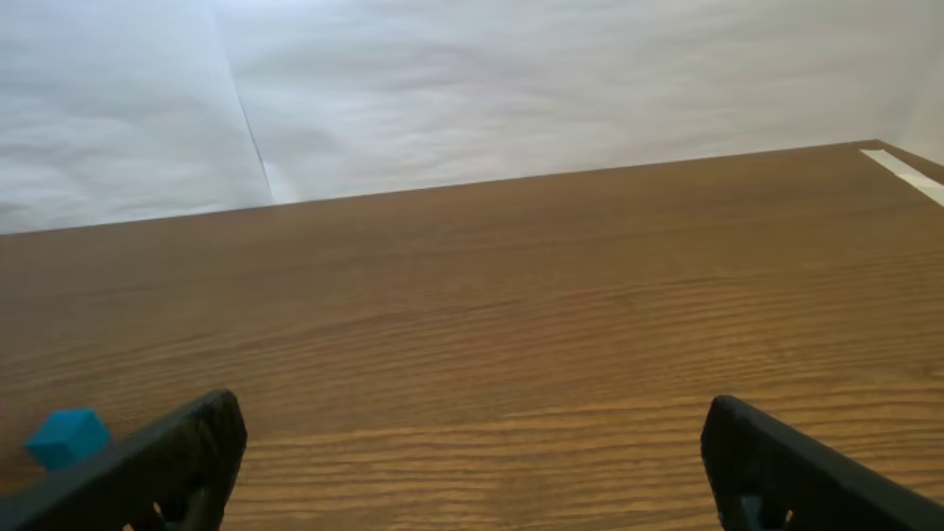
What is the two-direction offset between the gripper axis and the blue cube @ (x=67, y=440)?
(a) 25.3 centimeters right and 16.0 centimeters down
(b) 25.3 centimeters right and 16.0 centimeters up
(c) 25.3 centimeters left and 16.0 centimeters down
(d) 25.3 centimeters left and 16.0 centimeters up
(c) 25.3 centimeters left and 16.0 centimeters down

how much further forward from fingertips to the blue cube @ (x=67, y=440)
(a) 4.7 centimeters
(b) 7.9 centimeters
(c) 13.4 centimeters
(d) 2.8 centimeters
(c) 13.4 centimeters

